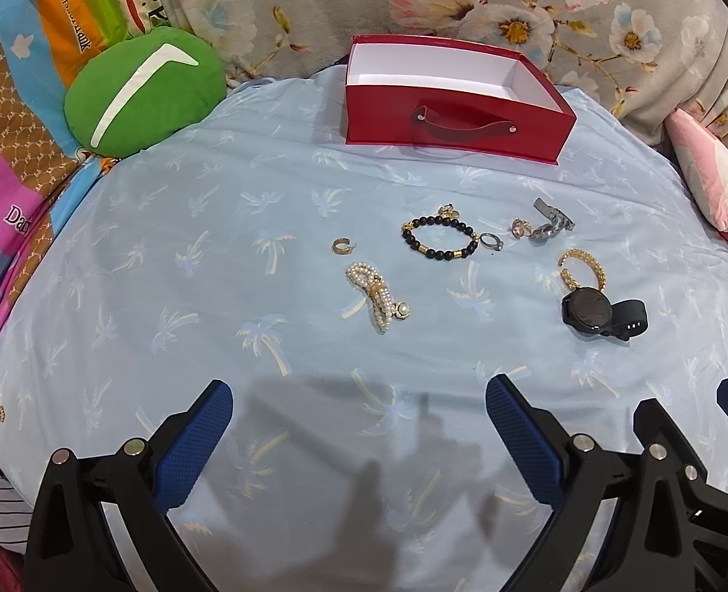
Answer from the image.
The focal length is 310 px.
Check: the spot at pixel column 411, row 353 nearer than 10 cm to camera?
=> No.
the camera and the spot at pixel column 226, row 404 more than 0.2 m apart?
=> No.
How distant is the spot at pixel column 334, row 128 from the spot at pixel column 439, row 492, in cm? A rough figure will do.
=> 46 cm.
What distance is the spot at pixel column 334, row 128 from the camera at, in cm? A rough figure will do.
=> 42 cm.
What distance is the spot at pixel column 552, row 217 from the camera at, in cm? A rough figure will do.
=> 31 cm.
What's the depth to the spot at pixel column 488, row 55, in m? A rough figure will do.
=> 0.43 m.
